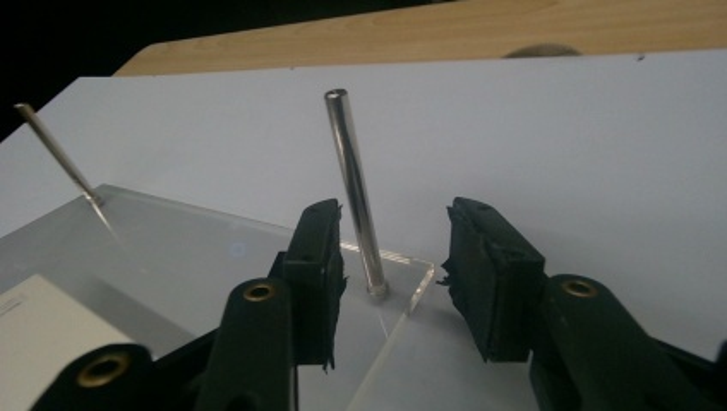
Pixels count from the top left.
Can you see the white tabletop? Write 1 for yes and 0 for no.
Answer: 1
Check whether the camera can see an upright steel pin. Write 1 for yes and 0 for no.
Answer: 1
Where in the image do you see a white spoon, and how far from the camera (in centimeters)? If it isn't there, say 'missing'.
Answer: missing
